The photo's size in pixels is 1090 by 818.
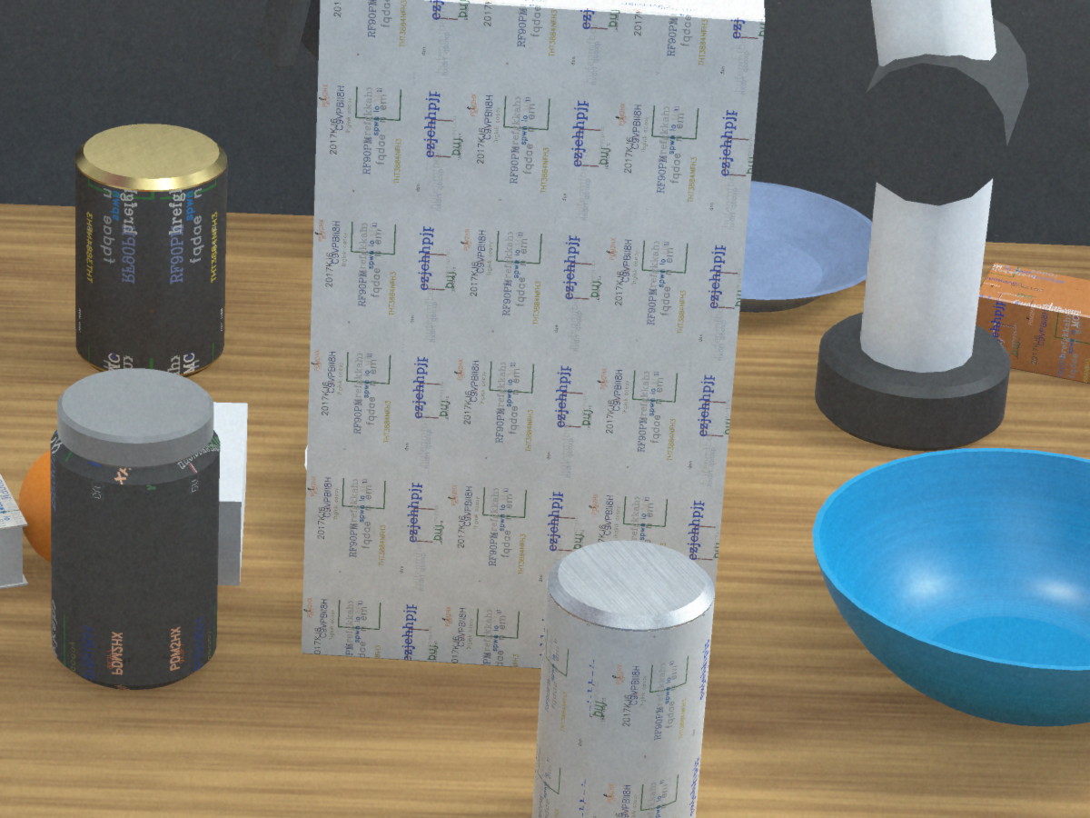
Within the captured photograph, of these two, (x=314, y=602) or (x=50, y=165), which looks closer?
(x=314, y=602)

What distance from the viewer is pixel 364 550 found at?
1.638 metres

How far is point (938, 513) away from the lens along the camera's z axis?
68.25 inches

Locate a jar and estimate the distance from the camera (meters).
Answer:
(134, 528), 1.587 meters

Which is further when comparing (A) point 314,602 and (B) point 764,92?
(B) point 764,92

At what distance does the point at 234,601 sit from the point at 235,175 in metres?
0.516

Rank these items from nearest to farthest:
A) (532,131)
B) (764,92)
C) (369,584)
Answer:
(532,131) < (369,584) < (764,92)

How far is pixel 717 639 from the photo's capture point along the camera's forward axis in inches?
66.70

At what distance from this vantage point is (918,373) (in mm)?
1860

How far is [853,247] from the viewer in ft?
6.669

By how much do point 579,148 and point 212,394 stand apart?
0.384 metres

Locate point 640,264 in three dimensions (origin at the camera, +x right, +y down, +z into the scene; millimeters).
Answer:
(39, -59, 1571)

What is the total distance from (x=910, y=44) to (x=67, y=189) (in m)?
0.587

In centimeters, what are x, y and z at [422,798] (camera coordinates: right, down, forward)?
(-5.0, 16.0, 156.9)

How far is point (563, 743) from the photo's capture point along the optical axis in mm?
1504

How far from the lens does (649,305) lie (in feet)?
5.183

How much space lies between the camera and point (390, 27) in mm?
1526

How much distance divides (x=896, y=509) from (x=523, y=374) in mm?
218
